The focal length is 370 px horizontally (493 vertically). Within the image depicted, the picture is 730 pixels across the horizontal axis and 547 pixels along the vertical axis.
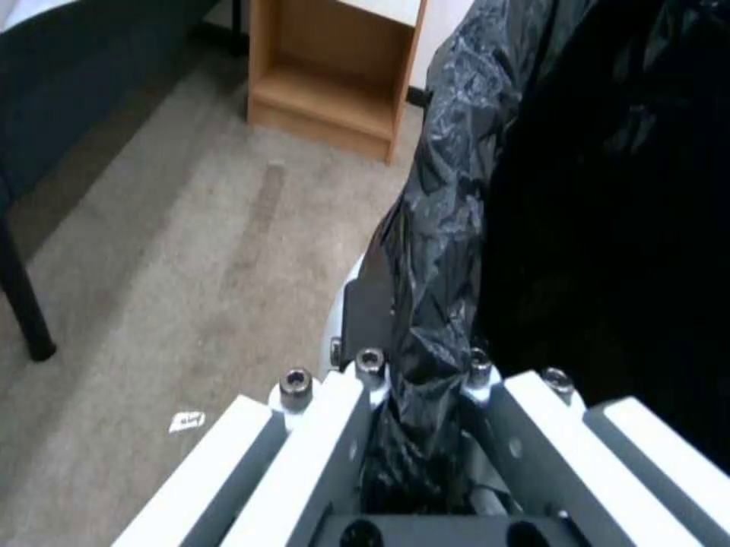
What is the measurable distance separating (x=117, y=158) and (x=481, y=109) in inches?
34.43

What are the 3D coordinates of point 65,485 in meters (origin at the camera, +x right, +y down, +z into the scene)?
(-0.339, 0.184, 0.419)

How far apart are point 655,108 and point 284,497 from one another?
188mm

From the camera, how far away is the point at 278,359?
0.581 m

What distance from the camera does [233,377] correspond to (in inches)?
21.50

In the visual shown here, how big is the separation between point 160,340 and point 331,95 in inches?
27.07

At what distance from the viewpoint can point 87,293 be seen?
56.9 cm

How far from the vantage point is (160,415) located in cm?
49.0

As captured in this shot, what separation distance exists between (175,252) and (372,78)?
773mm

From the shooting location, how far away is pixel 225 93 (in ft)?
3.436

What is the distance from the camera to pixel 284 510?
62 millimetres

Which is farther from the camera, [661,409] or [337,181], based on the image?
[337,181]

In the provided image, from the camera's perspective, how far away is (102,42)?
480 millimetres

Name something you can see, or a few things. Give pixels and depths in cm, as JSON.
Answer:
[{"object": "bag", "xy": [457, 227], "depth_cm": 9.9}]

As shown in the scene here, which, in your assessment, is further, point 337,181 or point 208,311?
point 337,181

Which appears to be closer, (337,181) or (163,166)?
(163,166)

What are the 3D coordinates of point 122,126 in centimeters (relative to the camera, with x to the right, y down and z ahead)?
(-55.2, -24.6, 84.4)

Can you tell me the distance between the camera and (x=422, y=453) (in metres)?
0.085
